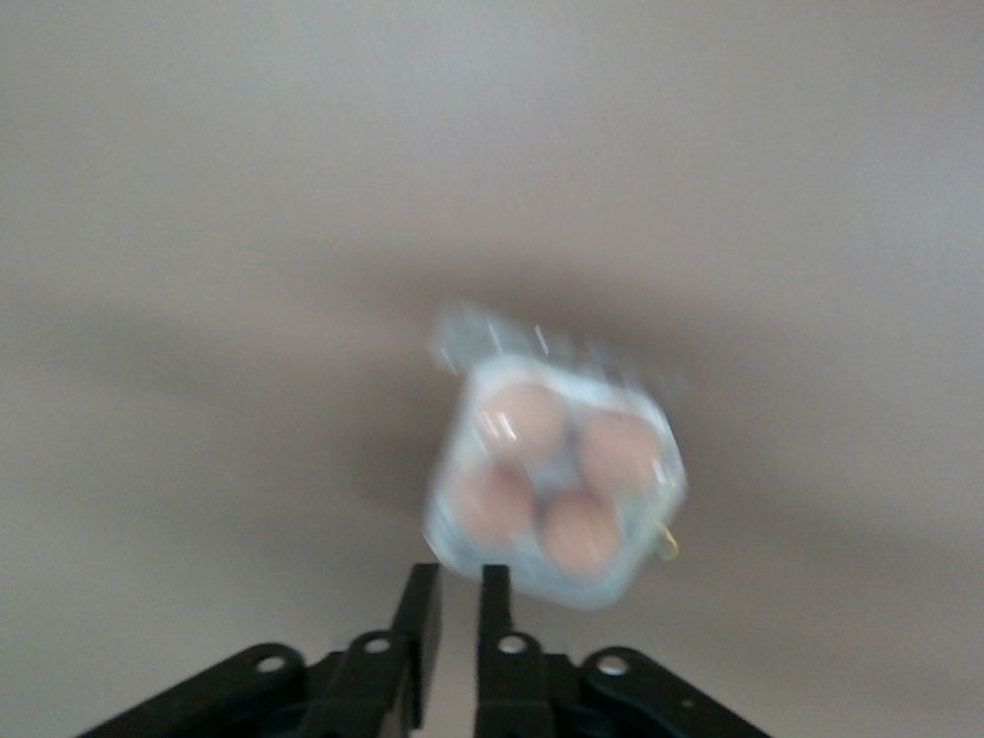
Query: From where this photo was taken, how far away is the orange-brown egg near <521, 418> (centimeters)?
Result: 27.3
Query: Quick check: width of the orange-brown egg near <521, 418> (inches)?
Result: 1.6
